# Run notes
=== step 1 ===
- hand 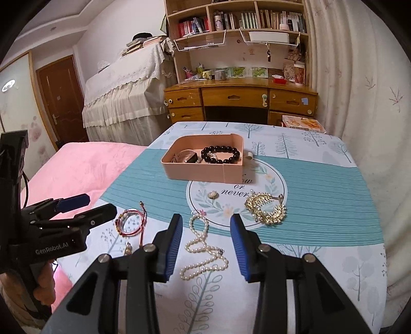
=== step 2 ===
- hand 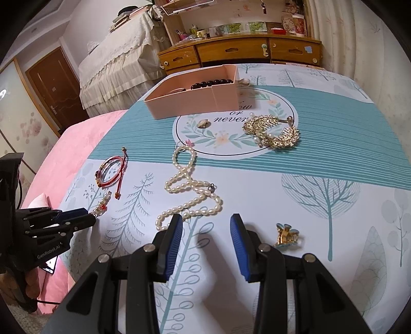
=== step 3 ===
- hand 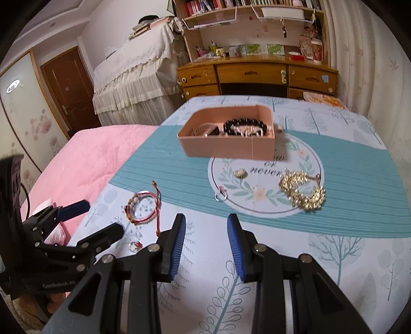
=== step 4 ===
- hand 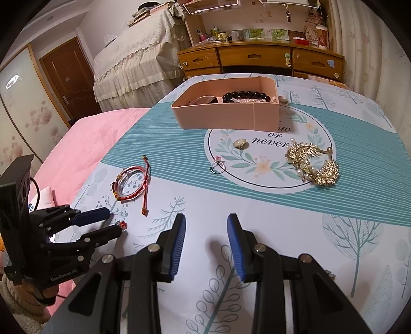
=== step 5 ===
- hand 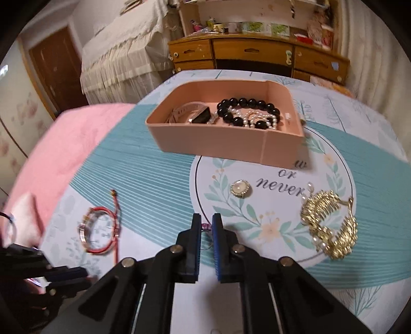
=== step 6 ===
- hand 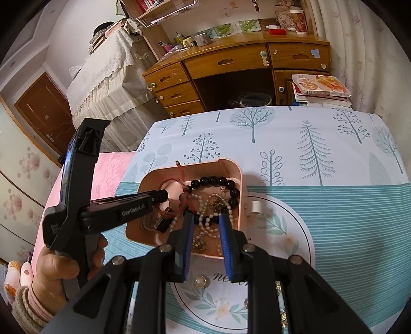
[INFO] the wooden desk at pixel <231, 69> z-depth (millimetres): 727
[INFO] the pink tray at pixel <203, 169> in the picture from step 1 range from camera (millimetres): 314
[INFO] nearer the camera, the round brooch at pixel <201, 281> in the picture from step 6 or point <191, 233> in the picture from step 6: point <191, 233> in the picture from step 6
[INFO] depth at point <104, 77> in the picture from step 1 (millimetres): 1346
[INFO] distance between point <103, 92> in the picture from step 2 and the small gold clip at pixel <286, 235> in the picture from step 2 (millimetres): 1993
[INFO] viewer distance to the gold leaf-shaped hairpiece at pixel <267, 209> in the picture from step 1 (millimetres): 257
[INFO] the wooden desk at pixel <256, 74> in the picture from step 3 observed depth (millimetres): 835
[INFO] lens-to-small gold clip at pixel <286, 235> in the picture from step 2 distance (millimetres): 103
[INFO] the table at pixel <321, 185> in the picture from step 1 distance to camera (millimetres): 274
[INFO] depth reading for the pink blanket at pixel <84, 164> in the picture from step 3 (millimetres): 716
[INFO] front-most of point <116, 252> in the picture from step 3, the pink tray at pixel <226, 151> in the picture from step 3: point <116, 252> in the picture from step 3
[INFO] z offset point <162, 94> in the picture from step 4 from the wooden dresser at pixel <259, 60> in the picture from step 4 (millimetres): 460
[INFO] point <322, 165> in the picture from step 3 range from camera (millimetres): 219
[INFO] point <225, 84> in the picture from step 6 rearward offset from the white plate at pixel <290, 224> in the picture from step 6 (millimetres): 905
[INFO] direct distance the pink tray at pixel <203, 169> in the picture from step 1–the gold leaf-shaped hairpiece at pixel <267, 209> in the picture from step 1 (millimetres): 146
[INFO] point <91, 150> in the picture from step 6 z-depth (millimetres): 110
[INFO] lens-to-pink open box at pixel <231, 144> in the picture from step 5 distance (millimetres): 158
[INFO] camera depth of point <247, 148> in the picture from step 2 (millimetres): 183
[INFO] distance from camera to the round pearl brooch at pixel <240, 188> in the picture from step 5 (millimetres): 151
